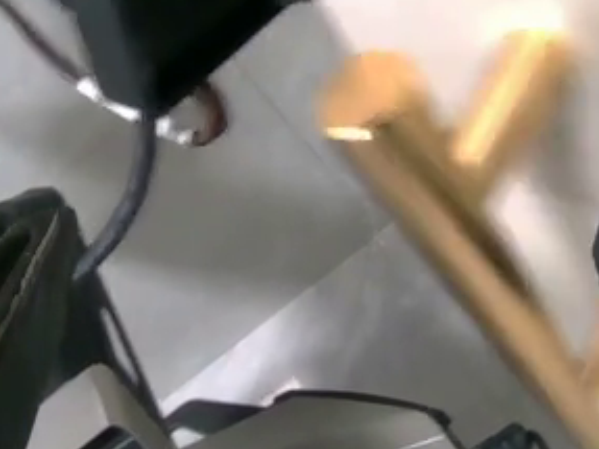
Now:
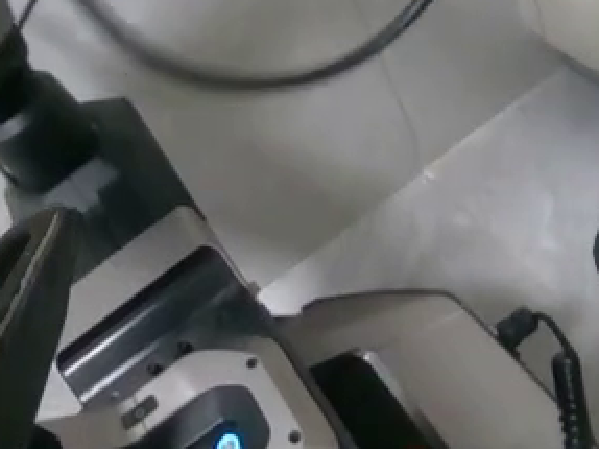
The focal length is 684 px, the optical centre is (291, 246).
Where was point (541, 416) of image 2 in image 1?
out of view
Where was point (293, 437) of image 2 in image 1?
out of view
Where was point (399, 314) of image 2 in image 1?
[376, 431]
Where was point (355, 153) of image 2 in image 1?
[358, 187]
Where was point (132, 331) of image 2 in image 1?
out of view
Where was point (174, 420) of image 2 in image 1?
out of view
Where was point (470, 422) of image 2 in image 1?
out of view
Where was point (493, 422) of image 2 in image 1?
out of view
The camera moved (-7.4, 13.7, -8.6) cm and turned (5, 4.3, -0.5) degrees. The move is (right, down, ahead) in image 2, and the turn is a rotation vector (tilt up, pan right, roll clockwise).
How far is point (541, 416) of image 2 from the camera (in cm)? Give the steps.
Same point in image 1: out of view, so can't triangulate
Estimated depth ~ 53.8 cm
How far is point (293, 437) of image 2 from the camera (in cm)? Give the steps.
Same point in image 1: out of view, so can't triangulate
Estimated depth ~ 37.9 cm
